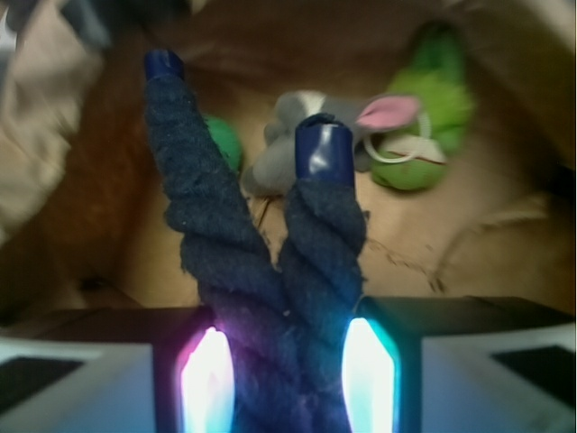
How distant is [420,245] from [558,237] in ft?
0.27

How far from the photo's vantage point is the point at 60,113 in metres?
0.10

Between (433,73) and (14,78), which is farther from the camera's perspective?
(433,73)

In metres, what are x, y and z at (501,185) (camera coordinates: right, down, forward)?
(0.131, -0.020, 0.163)

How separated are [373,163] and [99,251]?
17.8 cm

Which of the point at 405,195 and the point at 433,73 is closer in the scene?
the point at 433,73

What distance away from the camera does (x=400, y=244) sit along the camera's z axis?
0.17 meters

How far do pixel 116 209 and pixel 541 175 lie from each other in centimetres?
26.1

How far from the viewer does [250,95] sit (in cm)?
18.4

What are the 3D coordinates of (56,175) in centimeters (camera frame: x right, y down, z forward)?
(-7.5, -1.6, 9.8)

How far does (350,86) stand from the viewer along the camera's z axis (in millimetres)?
168

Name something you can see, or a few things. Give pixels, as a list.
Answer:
- blue rope (270,271)

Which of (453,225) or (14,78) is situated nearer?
(14,78)

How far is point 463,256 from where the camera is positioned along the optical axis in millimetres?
164

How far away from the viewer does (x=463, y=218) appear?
0.17 meters

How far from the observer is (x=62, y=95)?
0.309 ft

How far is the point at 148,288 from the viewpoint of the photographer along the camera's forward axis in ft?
0.62

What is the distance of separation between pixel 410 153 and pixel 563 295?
12.9cm
